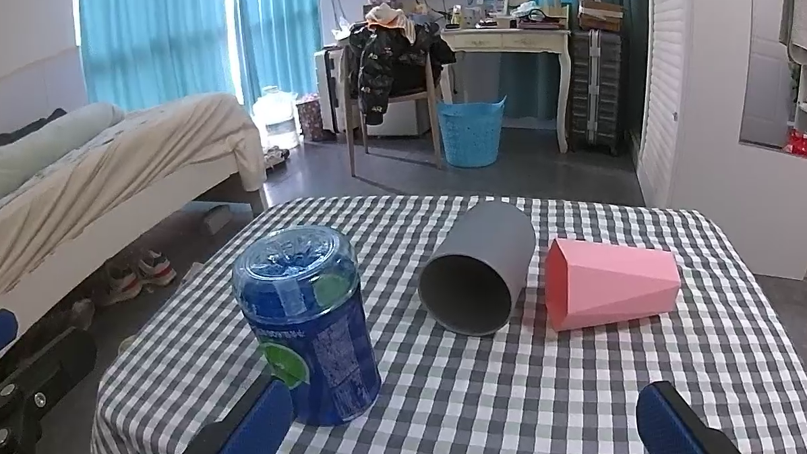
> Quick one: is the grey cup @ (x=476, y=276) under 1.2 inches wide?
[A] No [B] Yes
A
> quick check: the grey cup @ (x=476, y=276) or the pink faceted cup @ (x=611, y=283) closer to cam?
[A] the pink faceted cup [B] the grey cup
A
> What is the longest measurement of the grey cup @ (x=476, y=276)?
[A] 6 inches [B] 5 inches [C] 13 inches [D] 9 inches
B
